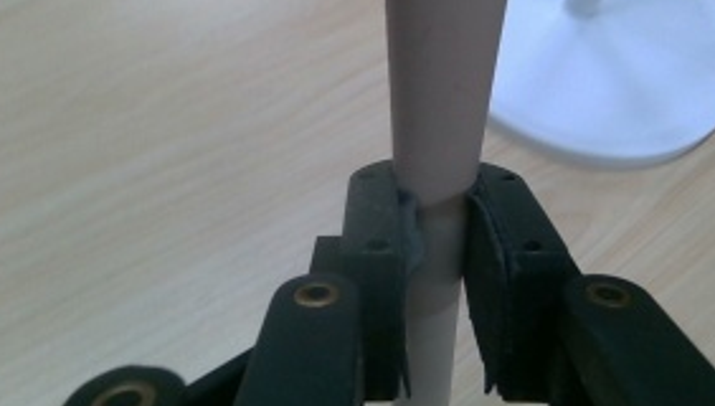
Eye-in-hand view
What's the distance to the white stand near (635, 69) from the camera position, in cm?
30.7 cm
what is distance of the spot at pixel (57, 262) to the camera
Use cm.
24.2 cm
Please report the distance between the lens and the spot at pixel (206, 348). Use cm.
23.4 cm
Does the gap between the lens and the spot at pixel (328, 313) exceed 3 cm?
yes
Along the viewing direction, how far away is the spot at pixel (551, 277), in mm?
77 mm
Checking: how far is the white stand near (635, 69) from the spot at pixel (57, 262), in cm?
31.3 cm
